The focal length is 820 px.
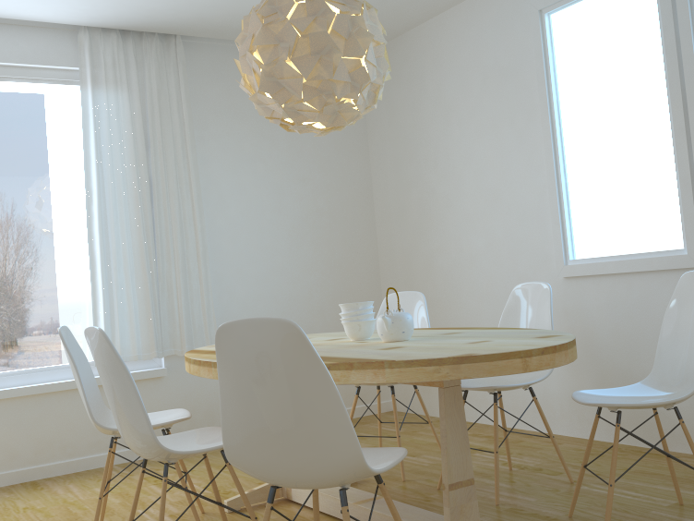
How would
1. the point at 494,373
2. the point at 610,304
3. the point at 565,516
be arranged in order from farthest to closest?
the point at 610,304 > the point at 565,516 > the point at 494,373

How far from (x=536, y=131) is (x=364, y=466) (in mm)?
3084

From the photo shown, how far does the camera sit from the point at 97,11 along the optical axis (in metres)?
4.86

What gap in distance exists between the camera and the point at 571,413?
458 centimetres

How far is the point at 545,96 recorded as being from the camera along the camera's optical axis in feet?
14.9

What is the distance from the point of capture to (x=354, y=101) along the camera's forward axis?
322 centimetres

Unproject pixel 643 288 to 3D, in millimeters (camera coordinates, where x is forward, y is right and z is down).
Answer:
(4092, 1507, 143)

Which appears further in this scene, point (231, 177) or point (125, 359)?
point (231, 177)

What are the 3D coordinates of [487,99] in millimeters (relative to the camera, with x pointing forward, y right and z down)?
(5018, 875, -1001)

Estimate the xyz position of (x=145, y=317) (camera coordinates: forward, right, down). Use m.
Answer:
(5.13, -1.25, 0.35)

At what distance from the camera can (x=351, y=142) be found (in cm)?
614

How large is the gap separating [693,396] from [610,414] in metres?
0.55

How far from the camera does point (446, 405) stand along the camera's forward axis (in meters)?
2.77

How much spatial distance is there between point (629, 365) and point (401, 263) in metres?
2.10

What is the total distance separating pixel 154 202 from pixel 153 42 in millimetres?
1057

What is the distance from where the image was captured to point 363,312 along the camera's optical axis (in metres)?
3.41

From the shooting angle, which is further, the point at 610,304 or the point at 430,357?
the point at 610,304

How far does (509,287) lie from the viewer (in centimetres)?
495

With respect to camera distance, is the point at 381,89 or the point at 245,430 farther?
the point at 381,89

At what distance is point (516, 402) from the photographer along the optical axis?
497cm

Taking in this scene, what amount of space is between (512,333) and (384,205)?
10.2ft

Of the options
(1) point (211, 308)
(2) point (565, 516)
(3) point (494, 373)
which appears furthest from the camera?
(1) point (211, 308)

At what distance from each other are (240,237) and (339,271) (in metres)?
0.80
